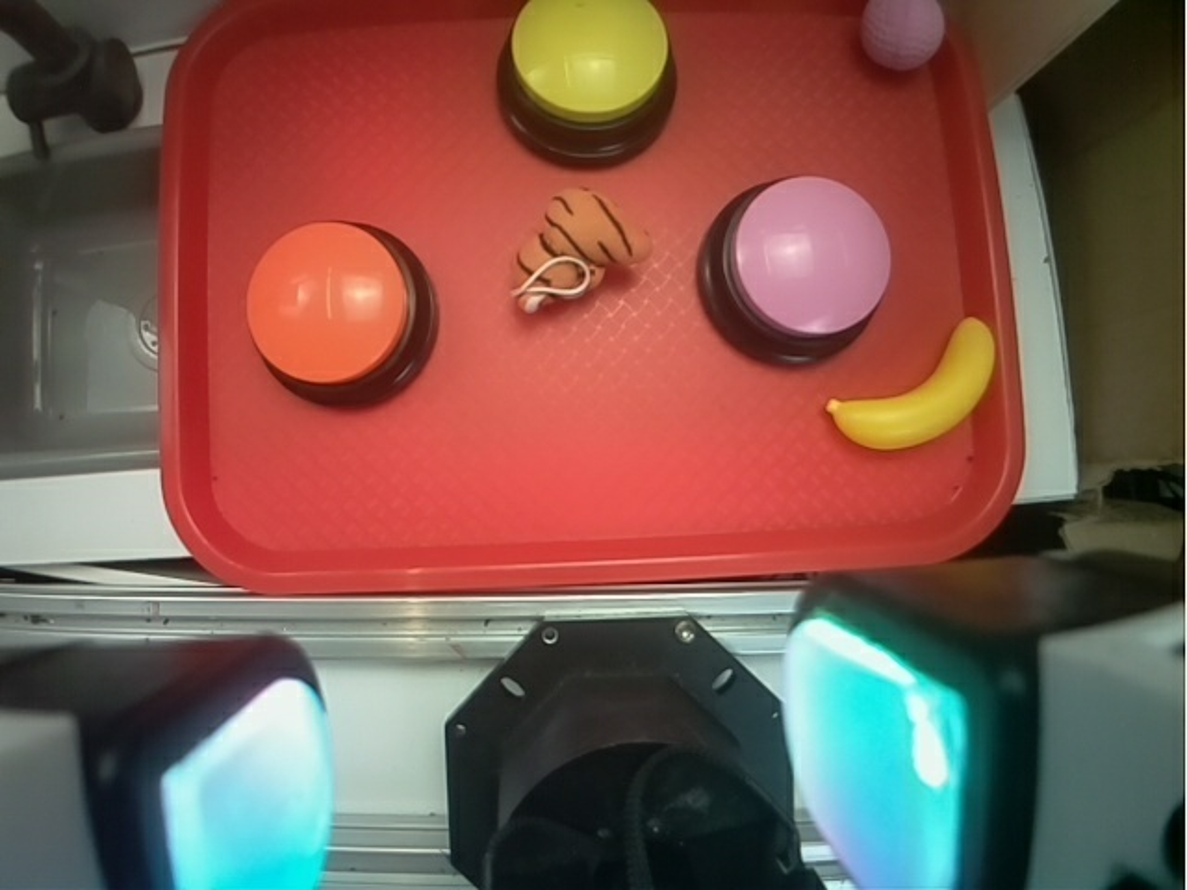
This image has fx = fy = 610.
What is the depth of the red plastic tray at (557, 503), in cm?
29.6
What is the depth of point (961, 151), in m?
0.299
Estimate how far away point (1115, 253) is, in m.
0.287
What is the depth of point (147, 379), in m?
0.290
